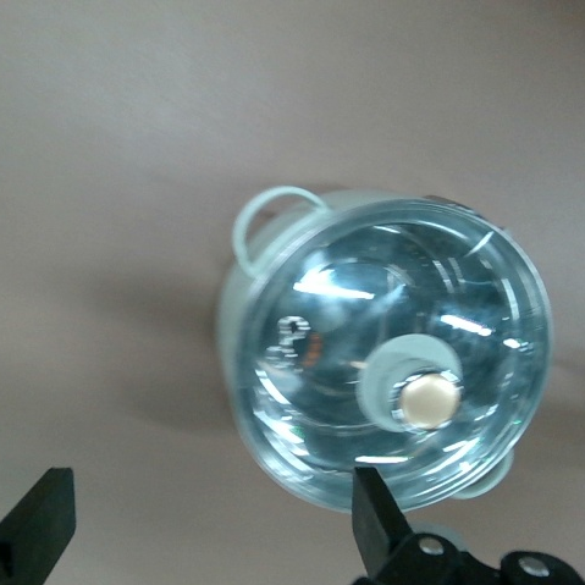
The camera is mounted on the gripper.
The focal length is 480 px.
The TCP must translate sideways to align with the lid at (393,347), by 10.6 cm right.
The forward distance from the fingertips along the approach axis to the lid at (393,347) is 14.3 cm.
